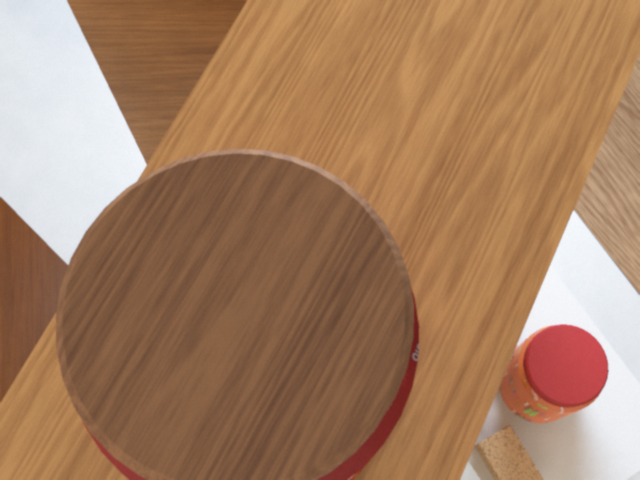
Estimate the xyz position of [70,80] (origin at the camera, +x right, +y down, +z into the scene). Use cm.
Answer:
(-31.2, -20.0, 102.6)

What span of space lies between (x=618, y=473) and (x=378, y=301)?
2.652 feet

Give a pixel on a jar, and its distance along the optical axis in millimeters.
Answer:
(554,373), 785 millimeters

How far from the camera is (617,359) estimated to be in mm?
912

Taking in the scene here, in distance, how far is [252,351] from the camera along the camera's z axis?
159mm

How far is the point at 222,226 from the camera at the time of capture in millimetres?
168

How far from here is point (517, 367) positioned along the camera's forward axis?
0.809 metres

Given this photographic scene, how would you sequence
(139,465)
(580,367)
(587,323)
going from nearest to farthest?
(139,465) → (580,367) → (587,323)

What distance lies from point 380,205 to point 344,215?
152mm

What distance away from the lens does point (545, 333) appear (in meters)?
0.798

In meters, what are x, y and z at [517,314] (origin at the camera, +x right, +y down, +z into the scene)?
(0.073, 0.028, 0.305)

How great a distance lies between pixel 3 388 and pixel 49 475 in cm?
18.2

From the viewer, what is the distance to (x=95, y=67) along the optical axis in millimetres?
1033

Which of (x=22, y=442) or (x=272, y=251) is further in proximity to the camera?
(x=22, y=442)

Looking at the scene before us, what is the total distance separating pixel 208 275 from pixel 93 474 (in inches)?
6.07

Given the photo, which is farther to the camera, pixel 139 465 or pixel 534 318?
pixel 534 318

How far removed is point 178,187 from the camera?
0.170 metres

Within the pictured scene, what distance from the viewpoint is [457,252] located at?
313 mm
